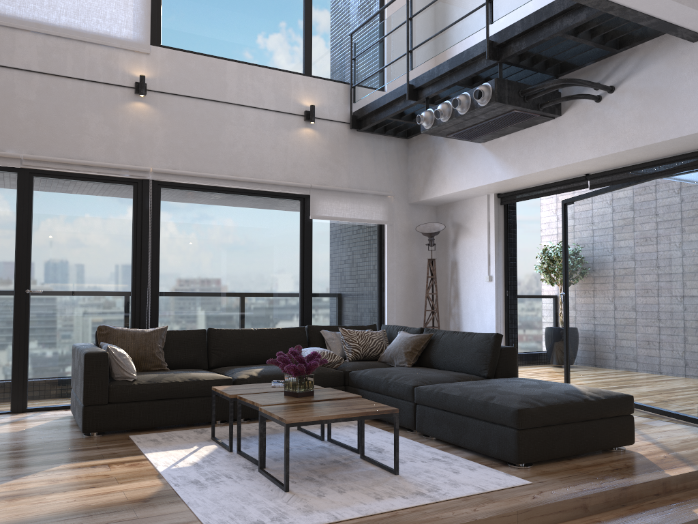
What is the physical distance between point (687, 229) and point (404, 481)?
3283mm

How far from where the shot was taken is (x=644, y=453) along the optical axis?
3.72m

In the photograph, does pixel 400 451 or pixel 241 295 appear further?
pixel 241 295

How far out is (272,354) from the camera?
5476 millimetres

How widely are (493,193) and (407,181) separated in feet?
3.60

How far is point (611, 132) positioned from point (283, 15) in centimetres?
360

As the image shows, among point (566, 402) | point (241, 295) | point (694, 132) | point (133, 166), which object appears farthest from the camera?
point (241, 295)

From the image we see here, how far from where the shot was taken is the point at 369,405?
335 cm

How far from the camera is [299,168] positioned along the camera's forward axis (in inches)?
248

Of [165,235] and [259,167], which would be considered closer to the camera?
[165,235]

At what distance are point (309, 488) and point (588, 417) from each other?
1749 mm

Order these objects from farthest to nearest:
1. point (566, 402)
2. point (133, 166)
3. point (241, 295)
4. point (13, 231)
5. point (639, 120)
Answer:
1. point (241, 295)
2. point (133, 166)
3. point (13, 231)
4. point (639, 120)
5. point (566, 402)

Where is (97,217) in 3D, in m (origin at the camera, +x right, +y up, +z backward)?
(-2.25, 0.48, -5.40)

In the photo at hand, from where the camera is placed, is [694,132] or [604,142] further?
[604,142]

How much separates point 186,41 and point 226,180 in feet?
4.54

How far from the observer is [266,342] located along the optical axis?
549 cm

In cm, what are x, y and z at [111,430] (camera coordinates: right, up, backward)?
(-164, -110, -418)

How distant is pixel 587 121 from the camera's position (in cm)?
478

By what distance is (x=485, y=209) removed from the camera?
638cm

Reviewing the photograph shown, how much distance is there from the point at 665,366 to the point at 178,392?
3.94 metres

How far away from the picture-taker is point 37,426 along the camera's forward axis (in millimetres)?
4498

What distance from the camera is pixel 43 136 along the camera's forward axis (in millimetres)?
5146

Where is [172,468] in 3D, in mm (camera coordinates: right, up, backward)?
(-980, -1090, -3347)
